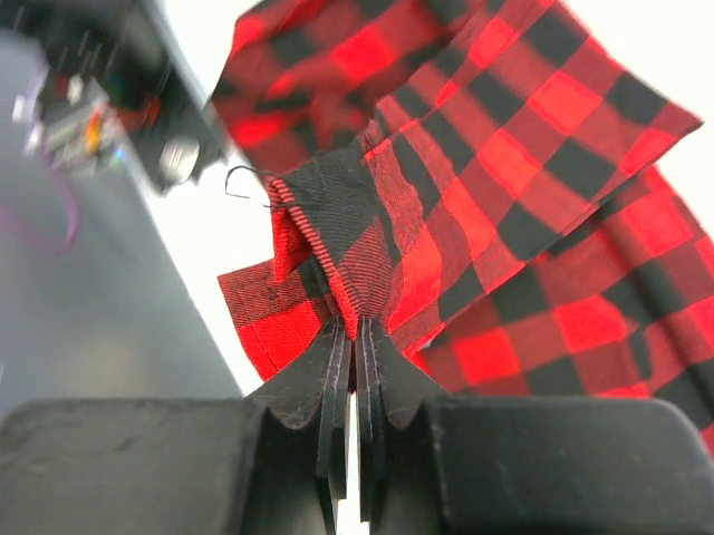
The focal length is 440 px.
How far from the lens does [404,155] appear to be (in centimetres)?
27.4

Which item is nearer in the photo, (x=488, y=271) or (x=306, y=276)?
(x=306, y=276)

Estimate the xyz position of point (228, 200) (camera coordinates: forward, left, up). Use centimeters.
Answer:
(36.0, 10.4, 5.4)

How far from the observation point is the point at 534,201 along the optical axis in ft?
0.952

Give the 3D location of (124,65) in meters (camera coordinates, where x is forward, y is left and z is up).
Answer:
(0.307, 0.163, 0.142)

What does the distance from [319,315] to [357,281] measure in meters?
0.044

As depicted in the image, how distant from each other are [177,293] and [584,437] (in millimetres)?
367

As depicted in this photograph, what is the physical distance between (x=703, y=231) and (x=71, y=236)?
501 millimetres

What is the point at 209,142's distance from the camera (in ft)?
1.178

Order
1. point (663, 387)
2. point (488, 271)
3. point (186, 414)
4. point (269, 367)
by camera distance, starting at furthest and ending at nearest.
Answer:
point (663, 387), point (488, 271), point (269, 367), point (186, 414)

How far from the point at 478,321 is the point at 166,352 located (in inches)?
9.79

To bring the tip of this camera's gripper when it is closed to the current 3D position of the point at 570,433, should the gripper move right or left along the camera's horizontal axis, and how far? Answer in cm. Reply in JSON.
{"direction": "right", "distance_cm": 1.8}

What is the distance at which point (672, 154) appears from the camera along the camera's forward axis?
335mm

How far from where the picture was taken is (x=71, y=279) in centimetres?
36.8

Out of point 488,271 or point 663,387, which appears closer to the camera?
point 488,271

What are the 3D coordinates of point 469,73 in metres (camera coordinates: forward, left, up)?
(0.320, -0.084, 0.142)

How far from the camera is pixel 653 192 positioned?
31.5cm

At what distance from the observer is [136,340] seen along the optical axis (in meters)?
0.361

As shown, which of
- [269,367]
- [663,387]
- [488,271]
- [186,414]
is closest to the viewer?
[186,414]

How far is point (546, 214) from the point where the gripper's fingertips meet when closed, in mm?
195

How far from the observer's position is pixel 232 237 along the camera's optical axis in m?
0.359

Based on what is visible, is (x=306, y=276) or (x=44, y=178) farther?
(x=44, y=178)

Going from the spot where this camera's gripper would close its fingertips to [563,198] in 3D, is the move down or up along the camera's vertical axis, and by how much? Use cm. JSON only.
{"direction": "up", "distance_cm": 6.4}

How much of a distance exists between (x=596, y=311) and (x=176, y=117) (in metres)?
0.361

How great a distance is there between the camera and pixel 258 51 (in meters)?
0.346

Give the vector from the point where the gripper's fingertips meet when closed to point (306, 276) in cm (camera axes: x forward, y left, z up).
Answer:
(2.3, 1.6, 1.4)

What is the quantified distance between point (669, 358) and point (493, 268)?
0.178 m
